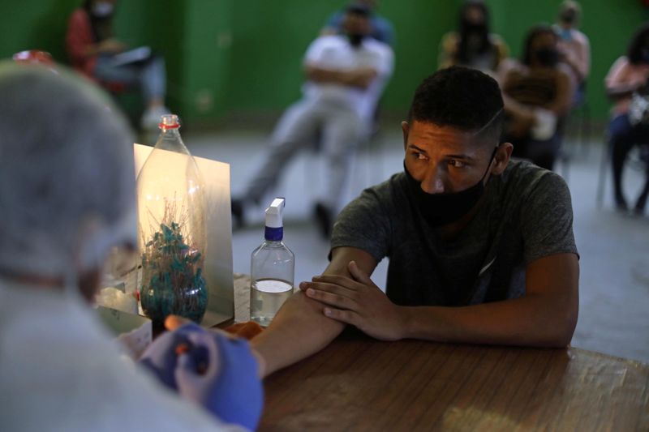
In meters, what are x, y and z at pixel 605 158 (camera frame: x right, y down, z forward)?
(1.99, -0.41, 5.40)

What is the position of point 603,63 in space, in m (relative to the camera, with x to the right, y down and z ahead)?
(2.67, -1.46, 7.30)

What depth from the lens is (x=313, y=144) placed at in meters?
4.71

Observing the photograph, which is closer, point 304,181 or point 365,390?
point 365,390

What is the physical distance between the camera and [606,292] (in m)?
3.65

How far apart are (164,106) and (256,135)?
0.83 metres

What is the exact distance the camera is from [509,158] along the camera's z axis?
1611 millimetres

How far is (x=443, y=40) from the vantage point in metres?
7.54

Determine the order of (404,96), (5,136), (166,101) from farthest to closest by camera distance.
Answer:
(404,96) → (166,101) → (5,136)

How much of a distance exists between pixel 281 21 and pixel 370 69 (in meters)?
2.51

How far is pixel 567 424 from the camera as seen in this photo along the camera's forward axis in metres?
1.04

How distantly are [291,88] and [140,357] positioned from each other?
639cm

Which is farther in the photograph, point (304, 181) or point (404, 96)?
point (404, 96)

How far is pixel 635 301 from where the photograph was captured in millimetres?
3570

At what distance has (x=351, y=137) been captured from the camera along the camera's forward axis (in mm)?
4520

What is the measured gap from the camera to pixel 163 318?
1239 mm

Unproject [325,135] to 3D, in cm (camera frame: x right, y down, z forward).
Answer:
(1, -49, 461)

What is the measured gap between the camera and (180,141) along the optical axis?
130 cm

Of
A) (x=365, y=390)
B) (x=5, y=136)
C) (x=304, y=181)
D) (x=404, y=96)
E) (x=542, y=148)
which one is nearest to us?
(x=5, y=136)

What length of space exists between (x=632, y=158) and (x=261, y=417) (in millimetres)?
6213

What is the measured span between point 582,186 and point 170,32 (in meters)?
3.53

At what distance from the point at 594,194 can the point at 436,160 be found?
14.3 ft

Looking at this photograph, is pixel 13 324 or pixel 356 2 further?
pixel 356 2
